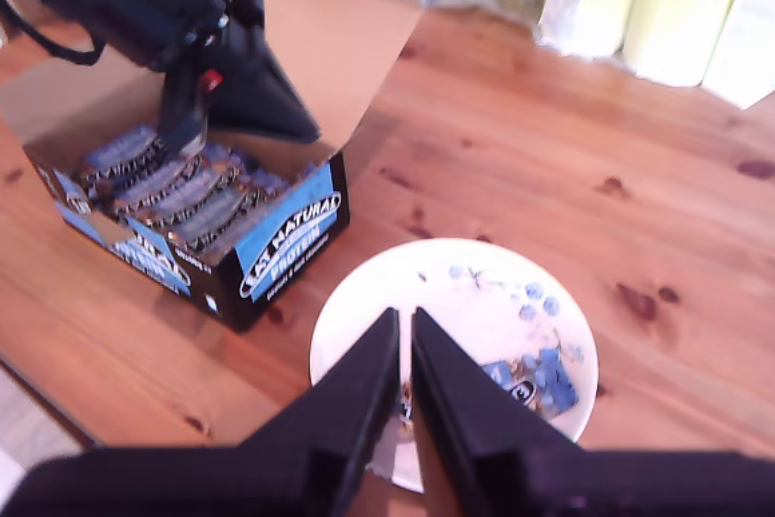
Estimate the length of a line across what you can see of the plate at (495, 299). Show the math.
Actual size: about 19.0 cm
Edges: (329, 298), (597, 356)
Size in pixels = sqrt((597 - 329)^2 + (356 - 298)^2) = 274 px
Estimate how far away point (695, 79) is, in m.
0.675
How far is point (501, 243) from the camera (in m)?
0.524
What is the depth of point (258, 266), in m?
0.443
